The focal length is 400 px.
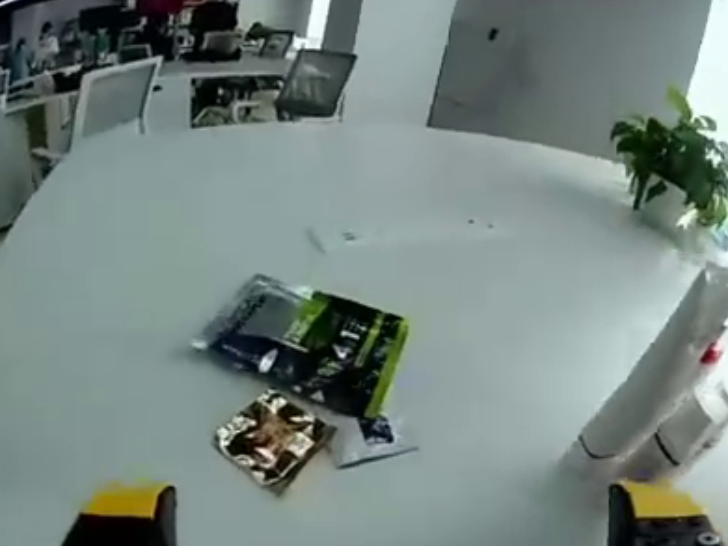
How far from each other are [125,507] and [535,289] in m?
0.45

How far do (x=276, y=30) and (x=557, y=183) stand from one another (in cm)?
329.3

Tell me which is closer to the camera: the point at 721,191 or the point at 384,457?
the point at 384,457

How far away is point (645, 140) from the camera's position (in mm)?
747

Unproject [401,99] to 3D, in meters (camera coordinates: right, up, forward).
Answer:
(0.257, 1.309, 2.749)

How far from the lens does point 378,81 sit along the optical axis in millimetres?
2591

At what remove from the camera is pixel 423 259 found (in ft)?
1.49

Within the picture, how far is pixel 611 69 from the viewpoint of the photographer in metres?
2.02

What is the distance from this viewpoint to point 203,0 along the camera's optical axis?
2.99 m

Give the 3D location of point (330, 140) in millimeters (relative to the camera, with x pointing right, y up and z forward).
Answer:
(-75, 287, 818)

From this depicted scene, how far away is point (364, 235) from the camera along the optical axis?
18.96 inches

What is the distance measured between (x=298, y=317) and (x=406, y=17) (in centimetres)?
276.7

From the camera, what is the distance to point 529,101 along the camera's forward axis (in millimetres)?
2668

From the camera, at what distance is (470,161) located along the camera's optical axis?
85.1cm

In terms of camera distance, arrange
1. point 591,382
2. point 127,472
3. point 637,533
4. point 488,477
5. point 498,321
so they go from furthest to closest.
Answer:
point 498,321, point 591,382, point 488,477, point 127,472, point 637,533

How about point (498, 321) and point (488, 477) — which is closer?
point (488, 477)

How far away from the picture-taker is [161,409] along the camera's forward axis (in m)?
0.24

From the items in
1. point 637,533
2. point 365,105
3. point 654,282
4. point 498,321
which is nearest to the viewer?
point 637,533

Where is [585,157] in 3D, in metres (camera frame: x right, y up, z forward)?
(0.844, 0.471, 1.306)

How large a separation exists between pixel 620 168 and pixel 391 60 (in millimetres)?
1810

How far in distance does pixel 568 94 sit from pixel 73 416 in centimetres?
307.4

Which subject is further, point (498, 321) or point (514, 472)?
point (498, 321)

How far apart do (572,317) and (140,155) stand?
78.1 centimetres
